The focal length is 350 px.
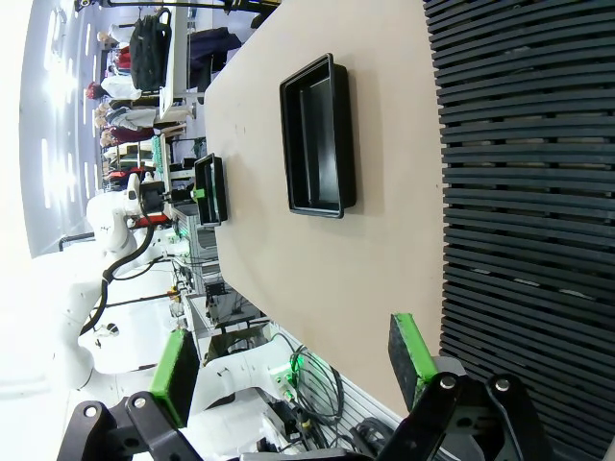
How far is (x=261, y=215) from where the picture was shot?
68.4 cm

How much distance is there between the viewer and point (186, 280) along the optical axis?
2.670 meters

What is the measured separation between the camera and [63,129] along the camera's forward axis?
4455 millimetres

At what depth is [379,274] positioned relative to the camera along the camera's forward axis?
0.390 meters

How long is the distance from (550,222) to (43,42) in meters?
5.592

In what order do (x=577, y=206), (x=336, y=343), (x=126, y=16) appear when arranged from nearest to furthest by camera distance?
(x=577, y=206) → (x=336, y=343) → (x=126, y=16)

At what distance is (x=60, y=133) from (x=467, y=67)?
5.923 m

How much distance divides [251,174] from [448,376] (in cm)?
65.3

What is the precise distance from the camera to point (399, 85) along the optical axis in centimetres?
31.1

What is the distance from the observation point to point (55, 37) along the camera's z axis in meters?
3.611

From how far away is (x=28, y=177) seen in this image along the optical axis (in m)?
3.188

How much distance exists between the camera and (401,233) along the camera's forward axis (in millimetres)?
347

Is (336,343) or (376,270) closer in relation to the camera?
(376,270)

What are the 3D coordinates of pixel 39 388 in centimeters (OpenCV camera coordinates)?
(-311.9, 174.0, 290.2)

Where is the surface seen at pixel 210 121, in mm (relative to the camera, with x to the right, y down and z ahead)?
(-284, -341, 948)

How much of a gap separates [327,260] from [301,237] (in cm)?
7.7

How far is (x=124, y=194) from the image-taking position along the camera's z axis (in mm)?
876

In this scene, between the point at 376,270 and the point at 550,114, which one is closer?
the point at 550,114

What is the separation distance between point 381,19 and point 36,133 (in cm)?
492.9

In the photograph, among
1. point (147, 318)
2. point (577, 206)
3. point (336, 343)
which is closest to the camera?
point (577, 206)

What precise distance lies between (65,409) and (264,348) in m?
3.369

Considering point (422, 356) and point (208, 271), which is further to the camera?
point (208, 271)

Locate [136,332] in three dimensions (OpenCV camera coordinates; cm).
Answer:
(-133.8, 73.4, 242.6)
